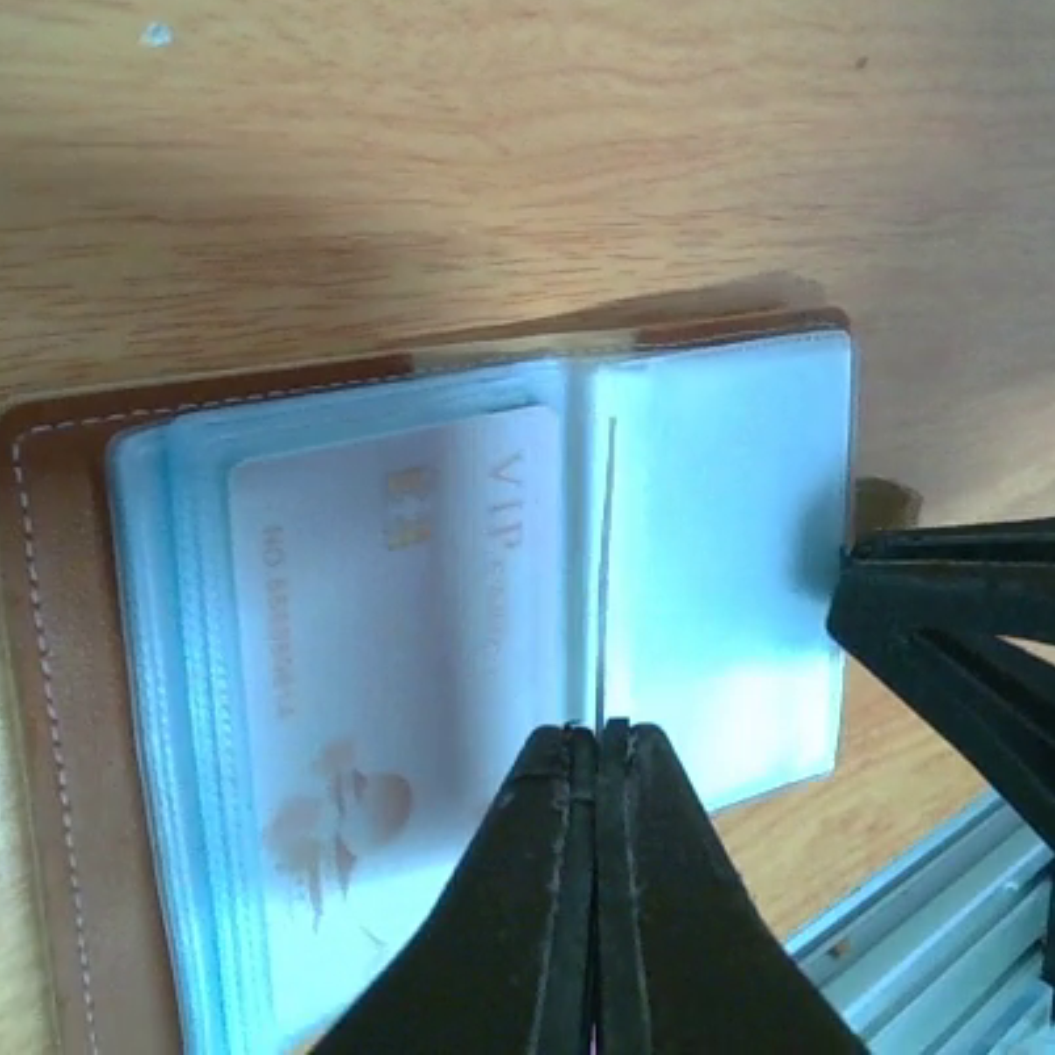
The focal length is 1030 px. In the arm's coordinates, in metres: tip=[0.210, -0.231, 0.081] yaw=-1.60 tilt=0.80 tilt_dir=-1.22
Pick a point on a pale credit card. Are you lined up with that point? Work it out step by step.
Pale credit card: pixel (397, 557)
Spot straight below the gripper: (299, 610)
Gap right in the image ≈ 0.015 m
Gap up in the image ≈ 0.004 m
Image right, in the arm's axes = (cos(yaw), sin(yaw)) = (cos(-1.60), sin(-1.60)) = (-0.029, -1.000)
Image up, in the arm's axes = (-sin(yaw), cos(yaw)) = (1.000, -0.029)
Move = gap right * image right + gap up * image up = 0.015 * (-0.029, -1.000) + 0.004 * (1.000, -0.029) = (0.004, -0.015) m
Target = tip + move = (0.210, -0.231) + (0.004, -0.015) = (0.214, -0.246) m
Distance to move = sqrt(0.004^2 + (-0.015)^2) = 0.016 m
Lined up (within 0.02 m)? 0.016 < 0.02, so yes
